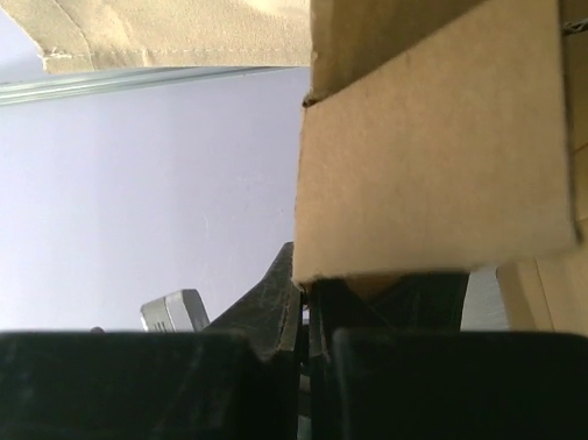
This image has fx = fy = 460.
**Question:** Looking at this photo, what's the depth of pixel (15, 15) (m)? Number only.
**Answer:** 0.219

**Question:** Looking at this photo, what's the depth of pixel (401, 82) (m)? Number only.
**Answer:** 0.067

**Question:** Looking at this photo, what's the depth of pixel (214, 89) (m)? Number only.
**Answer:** 0.869

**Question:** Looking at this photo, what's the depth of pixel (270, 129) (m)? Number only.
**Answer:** 0.846

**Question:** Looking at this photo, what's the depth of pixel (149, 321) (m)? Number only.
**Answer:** 0.229

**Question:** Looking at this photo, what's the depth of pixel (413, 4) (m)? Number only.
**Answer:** 0.072

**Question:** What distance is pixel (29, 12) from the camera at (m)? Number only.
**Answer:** 0.219

